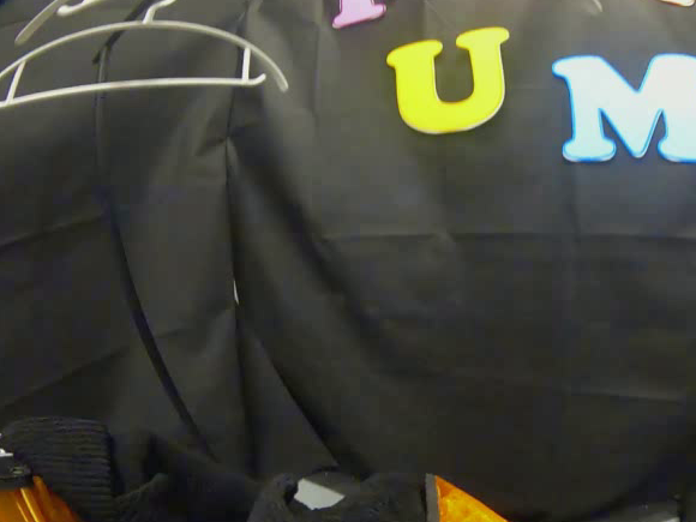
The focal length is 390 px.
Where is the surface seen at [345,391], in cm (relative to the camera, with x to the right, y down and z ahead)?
(-1.7, 40.7, 100.8)

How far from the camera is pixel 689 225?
0.517m

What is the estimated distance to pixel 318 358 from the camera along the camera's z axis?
1.034 m

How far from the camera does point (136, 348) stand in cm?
87.5

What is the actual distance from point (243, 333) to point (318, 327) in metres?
0.253

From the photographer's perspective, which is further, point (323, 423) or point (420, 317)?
point (323, 423)

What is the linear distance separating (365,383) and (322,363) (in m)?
0.141

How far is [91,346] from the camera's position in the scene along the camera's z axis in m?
0.797

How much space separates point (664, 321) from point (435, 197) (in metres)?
0.574

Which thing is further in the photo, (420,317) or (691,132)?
(420,317)

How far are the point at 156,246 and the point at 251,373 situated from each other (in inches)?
20.02

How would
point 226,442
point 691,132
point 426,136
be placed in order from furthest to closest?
point 226,442 > point 426,136 > point 691,132

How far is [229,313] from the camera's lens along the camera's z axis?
110.8 centimetres

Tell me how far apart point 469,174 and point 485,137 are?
4.02 inches

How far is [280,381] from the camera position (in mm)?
1084

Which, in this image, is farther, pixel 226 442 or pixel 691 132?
pixel 226 442

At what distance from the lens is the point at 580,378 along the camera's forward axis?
2.159 feet

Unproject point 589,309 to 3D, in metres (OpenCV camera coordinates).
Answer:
(0.477, 0.096, 0.648)

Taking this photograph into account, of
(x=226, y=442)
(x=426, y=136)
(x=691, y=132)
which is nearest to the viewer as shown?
(x=691, y=132)

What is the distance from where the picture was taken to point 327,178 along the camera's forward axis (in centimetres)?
96.5

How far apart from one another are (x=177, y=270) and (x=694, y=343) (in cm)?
126.0

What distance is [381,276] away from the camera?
3.003 feet

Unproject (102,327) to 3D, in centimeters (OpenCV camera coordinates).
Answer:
(-63.2, 15.3, 82.1)
